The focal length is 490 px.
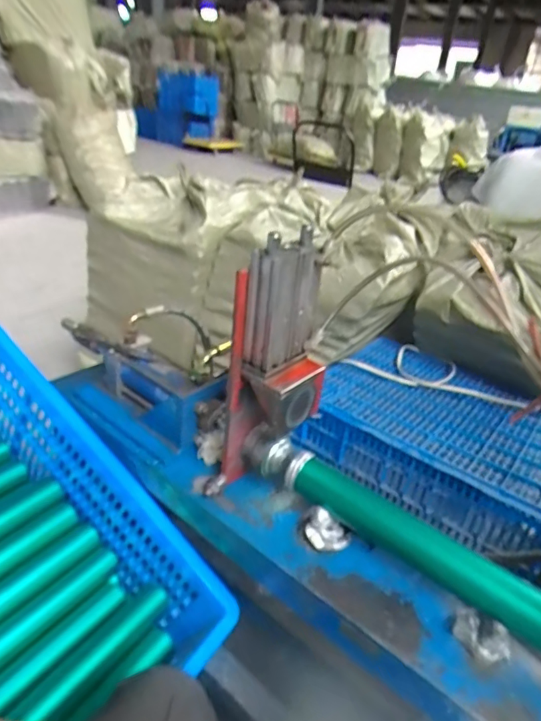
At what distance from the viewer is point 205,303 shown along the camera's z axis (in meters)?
1.308

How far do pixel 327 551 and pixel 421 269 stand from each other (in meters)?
0.895

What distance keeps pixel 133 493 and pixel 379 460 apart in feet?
1.820

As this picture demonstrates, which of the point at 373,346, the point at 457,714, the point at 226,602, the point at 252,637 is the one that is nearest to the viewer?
the point at 457,714

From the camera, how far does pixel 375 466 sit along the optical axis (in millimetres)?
1102

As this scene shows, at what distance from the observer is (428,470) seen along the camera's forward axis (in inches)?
40.54

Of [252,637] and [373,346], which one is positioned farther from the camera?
[373,346]

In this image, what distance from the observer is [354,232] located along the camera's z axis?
123.6 centimetres

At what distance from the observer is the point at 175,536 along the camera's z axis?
0.771 m

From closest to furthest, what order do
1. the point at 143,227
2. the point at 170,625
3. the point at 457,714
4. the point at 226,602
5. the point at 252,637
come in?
the point at 457,714
the point at 226,602
the point at 170,625
the point at 252,637
the point at 143,227

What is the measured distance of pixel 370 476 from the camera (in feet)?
3.663

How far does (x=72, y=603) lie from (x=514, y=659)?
2.050ft

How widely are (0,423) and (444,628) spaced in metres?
0.844

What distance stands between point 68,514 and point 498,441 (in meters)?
0.876

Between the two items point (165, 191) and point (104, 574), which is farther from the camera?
point (165, 191)

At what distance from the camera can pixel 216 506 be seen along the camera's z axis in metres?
0.666

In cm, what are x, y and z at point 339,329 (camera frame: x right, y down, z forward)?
(16.1, -7.2, 114.3)

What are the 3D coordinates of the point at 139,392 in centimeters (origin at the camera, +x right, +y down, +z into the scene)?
(-21.8, 5.3, 82.0)

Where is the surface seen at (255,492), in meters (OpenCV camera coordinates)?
(-0.021, 0.188, 0.700)

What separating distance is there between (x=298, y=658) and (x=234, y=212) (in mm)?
978

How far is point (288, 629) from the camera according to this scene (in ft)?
2.992

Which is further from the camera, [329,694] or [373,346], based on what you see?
[373,346]

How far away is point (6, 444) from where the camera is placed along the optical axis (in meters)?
0.940
